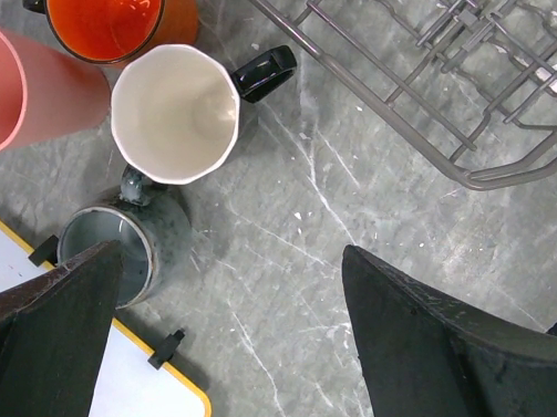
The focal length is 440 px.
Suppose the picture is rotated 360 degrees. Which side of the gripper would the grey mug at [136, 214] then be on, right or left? Left.
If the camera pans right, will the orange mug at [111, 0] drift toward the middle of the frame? No.
